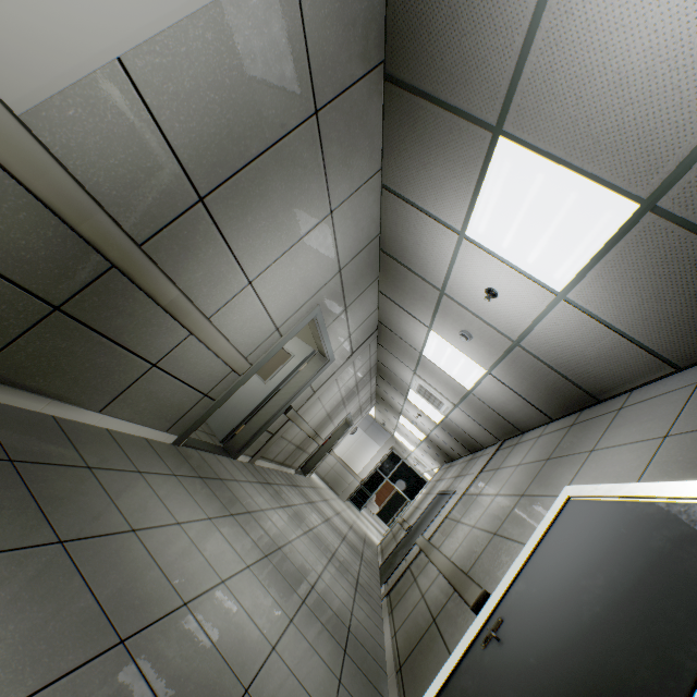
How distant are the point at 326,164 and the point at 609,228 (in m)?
2.05

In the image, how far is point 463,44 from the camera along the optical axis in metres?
2.07

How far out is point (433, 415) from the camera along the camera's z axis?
26.7 feet

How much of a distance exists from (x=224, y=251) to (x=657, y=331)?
3.20 meters

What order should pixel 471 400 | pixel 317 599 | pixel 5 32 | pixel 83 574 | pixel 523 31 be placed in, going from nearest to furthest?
1. pixel 5 32
2. pixel 83 574
3. pixel 523 31
4. pixel 317 599
5. pixel 471 400

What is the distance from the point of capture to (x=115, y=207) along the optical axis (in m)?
1.79

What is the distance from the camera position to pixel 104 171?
5.42 ft

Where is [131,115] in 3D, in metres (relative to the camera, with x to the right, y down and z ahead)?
(-0.99, -1.06, 1.60)

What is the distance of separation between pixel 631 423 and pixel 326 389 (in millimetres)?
4717

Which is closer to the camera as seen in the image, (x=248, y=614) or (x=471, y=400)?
(x=248, y=614)

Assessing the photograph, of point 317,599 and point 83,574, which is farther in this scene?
point 317,599

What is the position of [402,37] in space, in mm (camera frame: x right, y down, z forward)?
(356, -2053, 2301)

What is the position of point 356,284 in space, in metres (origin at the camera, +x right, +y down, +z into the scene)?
(0.11, -0.85, 4.66)

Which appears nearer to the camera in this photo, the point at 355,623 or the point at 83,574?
the point at 83,574

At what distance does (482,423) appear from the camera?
628 cm

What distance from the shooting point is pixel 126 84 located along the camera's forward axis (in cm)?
151

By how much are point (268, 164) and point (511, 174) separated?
1689 millimetres

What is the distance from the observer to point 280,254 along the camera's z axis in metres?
3.04

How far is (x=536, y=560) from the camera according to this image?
245 cm

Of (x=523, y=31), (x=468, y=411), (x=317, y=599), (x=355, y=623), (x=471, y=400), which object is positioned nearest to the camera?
(x=523, y=31)

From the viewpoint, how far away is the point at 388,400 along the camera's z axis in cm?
1038

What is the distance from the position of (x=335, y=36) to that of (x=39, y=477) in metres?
2.96

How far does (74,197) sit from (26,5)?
0.64 m
